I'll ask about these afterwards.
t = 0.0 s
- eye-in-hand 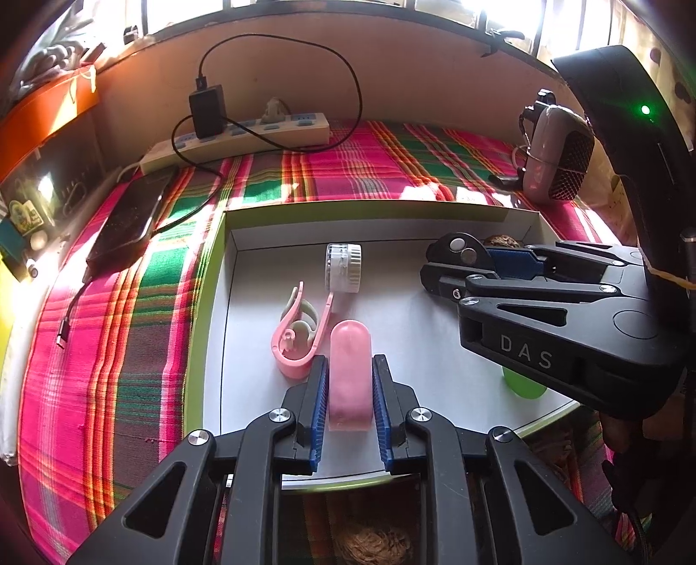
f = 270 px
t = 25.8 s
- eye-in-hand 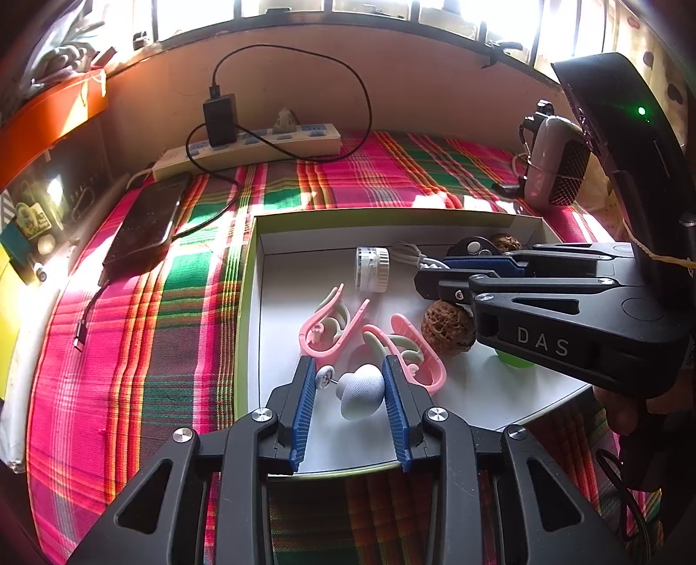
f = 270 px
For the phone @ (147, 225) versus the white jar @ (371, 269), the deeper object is the phone.
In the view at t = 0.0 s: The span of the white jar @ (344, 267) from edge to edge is 1.9 centimetres.
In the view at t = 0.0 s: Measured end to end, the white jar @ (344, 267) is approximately 2.7 centimetres.
